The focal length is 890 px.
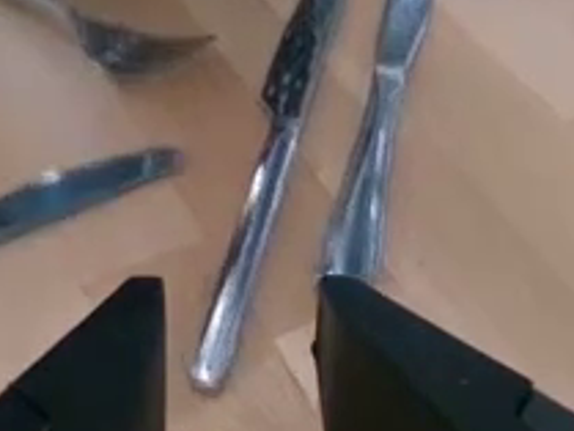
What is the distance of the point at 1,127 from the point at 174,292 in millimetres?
110

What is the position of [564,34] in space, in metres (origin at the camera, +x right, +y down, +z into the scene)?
(0.111, -0.074, 0.378)

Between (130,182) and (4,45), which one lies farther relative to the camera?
(4,45)

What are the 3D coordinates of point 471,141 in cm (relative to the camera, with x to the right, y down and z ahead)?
(6.6, -2.8, 34.1)

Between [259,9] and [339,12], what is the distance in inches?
1.36

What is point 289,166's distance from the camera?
334 millimetres

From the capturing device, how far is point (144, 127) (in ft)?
1.140

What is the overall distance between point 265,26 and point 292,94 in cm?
4.7

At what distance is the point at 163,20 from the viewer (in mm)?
390

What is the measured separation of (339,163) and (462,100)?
0.058 metres

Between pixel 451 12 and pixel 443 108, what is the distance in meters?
0.059

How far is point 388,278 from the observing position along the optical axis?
30.3 cm

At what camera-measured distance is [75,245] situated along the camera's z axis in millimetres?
311

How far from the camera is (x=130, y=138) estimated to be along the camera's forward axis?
34.4 centimetres

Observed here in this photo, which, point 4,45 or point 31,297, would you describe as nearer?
point 31,297

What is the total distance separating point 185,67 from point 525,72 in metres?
0.135

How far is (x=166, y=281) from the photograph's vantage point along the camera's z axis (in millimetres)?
302

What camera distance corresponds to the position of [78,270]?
0.304 m

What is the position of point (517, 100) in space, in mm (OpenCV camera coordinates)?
(86, -44, 355)

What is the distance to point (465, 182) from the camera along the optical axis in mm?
329
